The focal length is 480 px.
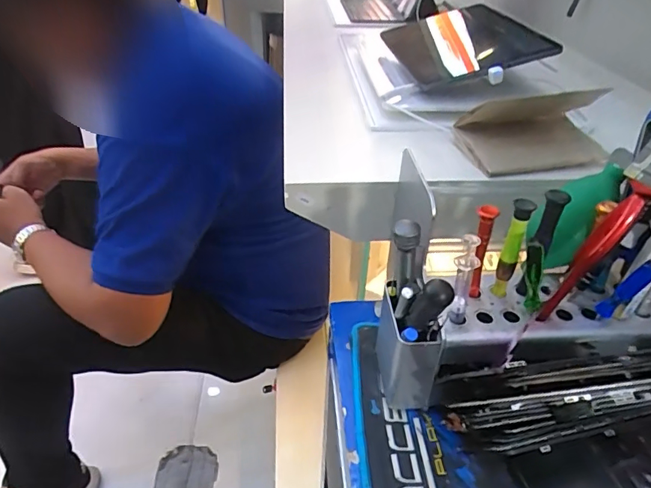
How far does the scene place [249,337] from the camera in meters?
0.934

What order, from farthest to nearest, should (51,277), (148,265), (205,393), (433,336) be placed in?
(205,393) > (51,277) > (148,265) > (433,336)

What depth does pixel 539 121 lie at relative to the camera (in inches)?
20.64

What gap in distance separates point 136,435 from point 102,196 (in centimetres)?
95.9

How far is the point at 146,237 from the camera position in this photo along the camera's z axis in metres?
0.686

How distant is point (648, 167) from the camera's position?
0.312m

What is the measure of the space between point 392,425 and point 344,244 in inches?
27.89

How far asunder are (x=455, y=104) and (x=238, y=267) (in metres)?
0.474

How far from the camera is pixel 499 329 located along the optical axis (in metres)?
0.347

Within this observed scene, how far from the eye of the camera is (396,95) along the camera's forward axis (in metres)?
0.594

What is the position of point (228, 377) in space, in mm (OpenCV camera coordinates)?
(-205, 281, 1003)

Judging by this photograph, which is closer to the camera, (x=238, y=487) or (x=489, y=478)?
(x=489, y=478)

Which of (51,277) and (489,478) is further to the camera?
(51,277)

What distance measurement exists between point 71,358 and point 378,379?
1.967ft

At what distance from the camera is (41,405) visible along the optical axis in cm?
84.8

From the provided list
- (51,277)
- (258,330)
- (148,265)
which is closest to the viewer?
(148,265)

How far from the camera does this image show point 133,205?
688 millimetres

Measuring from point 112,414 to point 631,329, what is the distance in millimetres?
1387

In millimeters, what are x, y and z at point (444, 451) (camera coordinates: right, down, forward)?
(92, 160, 366)

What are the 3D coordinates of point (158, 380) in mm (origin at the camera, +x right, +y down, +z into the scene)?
(-476, 391, 1360)

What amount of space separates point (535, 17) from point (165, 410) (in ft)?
4.601

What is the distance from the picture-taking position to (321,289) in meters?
0.921
